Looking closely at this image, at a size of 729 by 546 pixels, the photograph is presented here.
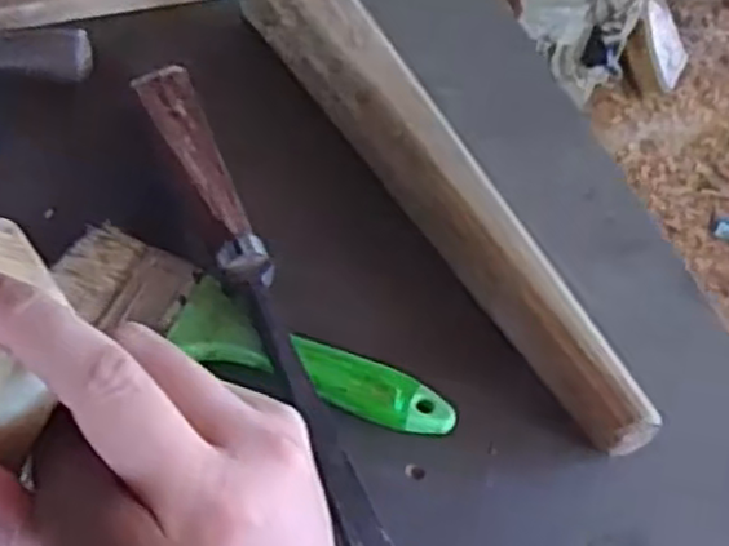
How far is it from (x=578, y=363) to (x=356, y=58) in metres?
0.213

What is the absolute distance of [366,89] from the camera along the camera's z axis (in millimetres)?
532

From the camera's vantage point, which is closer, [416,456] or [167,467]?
[167,467]

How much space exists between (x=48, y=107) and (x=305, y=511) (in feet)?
1.115

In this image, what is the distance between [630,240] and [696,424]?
0.113 metres

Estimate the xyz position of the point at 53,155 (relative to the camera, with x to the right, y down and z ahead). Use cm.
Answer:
(-16.8, -6.3, 50.2)

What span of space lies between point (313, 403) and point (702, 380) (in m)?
0.188

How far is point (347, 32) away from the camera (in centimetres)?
55.2

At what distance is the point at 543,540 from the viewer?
0.408 meters

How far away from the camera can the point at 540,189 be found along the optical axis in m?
0.537

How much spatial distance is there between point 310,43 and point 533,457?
0.266 metres

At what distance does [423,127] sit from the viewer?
20.05 inches

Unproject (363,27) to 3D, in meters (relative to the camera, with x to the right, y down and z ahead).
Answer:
(-0.004, -0.134, 0.555)

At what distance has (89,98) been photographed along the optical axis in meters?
0.527

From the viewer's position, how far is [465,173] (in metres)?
0.497

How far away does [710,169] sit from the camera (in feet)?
5.659

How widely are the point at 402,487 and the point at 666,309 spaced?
176 millimetres

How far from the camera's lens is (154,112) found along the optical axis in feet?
1.671

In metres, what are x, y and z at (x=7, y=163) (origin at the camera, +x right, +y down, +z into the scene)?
(-0.192, -0.058, 0.496)
